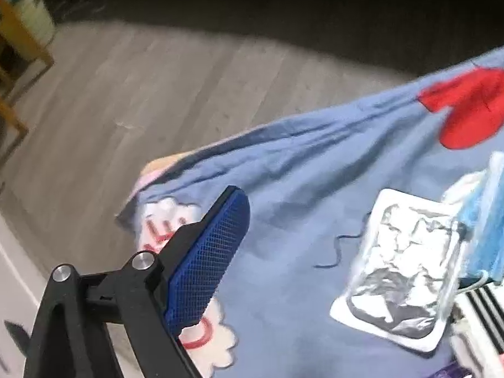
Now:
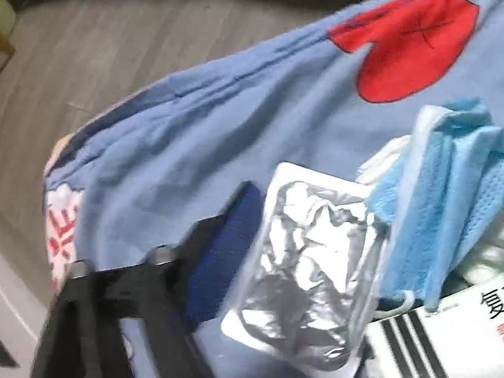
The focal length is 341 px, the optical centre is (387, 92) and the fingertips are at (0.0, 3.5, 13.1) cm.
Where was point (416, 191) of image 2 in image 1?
[494, 203]
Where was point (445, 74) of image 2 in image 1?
[499, 129]
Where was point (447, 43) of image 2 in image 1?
[500, 107]
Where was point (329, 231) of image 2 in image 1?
[425, 235]
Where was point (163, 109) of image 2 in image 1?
[280, 144]
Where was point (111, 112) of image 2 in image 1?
[226, 142]
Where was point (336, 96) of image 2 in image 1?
[425, 143]
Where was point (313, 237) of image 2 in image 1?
[415, 240]
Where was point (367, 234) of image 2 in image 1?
[452, 237]
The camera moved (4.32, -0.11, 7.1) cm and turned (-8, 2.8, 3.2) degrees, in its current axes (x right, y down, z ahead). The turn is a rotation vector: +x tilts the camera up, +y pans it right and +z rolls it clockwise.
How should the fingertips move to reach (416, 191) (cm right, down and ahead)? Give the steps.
Same point in image 1: (494, 203)
Lens distortion: too large to triangulate
Estimated depth ≈ 11.5 cm
Right of the camera = (x − centre x) × depth / focal length = (416 − 387) × 11.5 / 341 = 1.0 cm
Down from the camera = (y − centre y) × depth / focal length = (191 − 92) × 11.5 / 341 = 3.3 cm
From the fingertips = (right, down, depth) − fingertips = (1.0, 3.3, 11.5) − (0.0, 3.5, 13.1) = (1.0, -0.2, -1.6) cm
Between the fingers? yes
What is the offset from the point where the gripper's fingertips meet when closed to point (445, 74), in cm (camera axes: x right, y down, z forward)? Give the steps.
Same point in image 1: (499, 129)
Lens distortion: too large to triangulate
Estimated depth ≈ 18.8 cm
Right of the camera = (x − centre x) × depth / focal length = (445 − 387) × 18.8 / 341 = 3.2 cm
Down from the camera = (y − centre y) × depth / focal length = (74 − 92) × 18.8 / 341 = -1.0 cm
From the fingertips = (right, down, depth) − fingertips = (3.2, -1.0, 18.8) − (0.0, 3.5, 13.1) = (3.2, -4.5, 5.7) cm
Between the fingers? no
